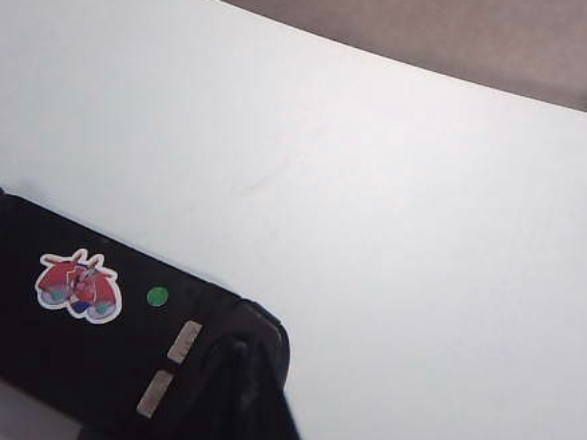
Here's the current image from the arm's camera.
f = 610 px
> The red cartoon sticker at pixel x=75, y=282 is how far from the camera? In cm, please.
The camera is 30.3 centimeters from the red cartoon sticker at pixel x=75, y=282.
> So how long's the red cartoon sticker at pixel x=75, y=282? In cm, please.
That's around 4.2 centimeters.
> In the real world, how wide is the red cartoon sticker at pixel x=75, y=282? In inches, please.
About 1.1 inches.
